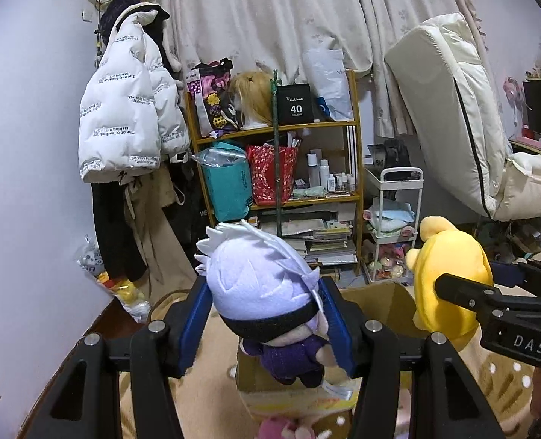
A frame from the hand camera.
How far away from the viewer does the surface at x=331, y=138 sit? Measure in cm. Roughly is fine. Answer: 112
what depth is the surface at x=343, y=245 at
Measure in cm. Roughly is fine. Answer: 110
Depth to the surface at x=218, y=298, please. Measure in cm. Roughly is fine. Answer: 10
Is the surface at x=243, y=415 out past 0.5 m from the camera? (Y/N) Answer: N.
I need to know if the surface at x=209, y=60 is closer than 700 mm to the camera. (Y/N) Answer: N.
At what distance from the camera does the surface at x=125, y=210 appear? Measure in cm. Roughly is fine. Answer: 82
